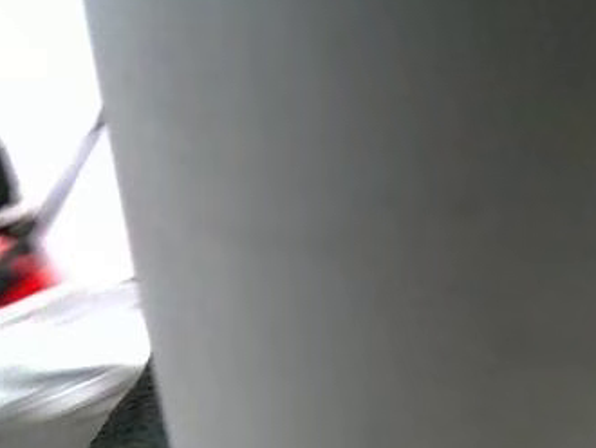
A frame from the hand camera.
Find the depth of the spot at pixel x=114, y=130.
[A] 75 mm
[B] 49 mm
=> [B]
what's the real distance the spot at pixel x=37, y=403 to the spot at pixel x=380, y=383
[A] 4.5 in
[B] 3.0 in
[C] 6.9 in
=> [C]
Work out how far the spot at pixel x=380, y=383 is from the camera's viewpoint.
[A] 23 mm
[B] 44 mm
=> [B]
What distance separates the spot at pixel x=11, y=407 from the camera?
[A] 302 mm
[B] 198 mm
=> [B]
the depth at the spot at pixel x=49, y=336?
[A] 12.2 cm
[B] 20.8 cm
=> [B]
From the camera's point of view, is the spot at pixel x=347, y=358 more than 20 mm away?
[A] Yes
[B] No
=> [A]
